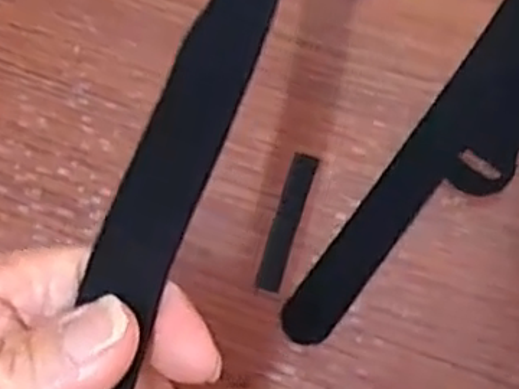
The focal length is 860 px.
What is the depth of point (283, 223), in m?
0.32
